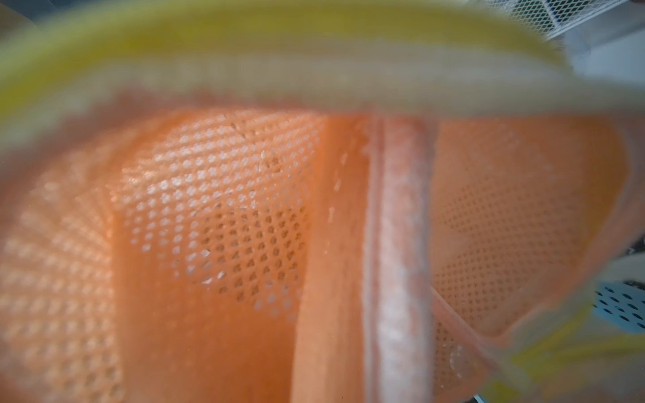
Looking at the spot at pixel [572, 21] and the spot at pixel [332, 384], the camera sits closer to the spot at pixel [332, 384].
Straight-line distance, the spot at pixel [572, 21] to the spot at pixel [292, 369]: 0.43 meters.
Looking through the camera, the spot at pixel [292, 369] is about 0.07 meters away.
